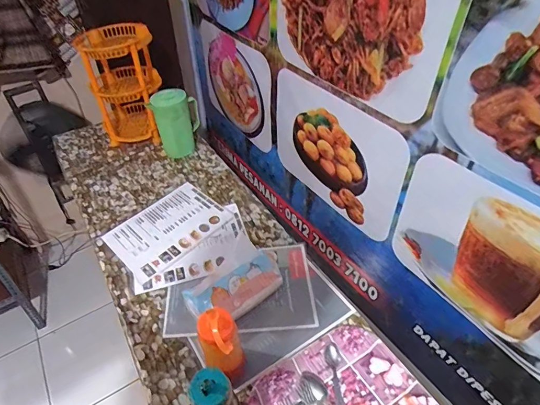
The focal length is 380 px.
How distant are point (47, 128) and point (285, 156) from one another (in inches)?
41.79

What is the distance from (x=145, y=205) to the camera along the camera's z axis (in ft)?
3.480

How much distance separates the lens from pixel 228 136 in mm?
1923

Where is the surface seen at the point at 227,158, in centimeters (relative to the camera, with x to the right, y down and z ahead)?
(-23.4, -23.9, 201.7)

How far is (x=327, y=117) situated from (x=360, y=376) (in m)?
0.751

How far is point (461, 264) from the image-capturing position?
101.4 centimetres

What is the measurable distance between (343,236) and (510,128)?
28.29 inches

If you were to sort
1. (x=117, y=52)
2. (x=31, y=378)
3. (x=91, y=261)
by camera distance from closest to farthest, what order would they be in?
(x=117, y=52), (x=31, y=378), (x=91, y=261)

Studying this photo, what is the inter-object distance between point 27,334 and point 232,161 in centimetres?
122.7

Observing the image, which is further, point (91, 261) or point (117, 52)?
point (91, 261)

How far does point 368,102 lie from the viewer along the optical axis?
1.017 m

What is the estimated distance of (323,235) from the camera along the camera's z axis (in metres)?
1.522

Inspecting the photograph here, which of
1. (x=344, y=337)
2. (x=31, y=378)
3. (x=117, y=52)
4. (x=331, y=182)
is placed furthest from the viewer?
(x=31, y=378)

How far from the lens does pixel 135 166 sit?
119.2 cm

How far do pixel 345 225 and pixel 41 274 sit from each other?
1.552m

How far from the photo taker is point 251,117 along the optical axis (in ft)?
5.162

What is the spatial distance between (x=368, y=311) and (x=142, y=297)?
35.25 inches

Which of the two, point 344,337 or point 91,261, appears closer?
point 344,337

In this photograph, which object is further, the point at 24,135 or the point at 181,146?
the point at 24,135

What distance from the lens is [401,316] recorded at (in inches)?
51.79

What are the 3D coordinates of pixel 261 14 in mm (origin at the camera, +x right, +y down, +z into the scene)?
(-31, -620, 1239)

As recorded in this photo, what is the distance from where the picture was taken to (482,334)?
1.067 meters

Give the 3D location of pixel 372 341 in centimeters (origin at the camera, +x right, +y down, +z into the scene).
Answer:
(19.8, 27.0, 75.1)
